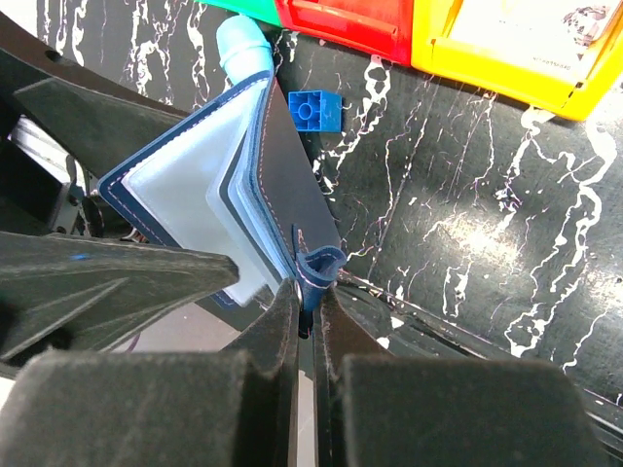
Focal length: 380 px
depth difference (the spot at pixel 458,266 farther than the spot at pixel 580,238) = 4.8 cm.
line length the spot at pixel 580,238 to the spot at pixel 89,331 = 31.1 cm.
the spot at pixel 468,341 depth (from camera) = 33.2 cm.
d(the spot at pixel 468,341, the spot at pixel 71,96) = 33.0 cm.
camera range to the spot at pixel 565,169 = 27.0 cm.
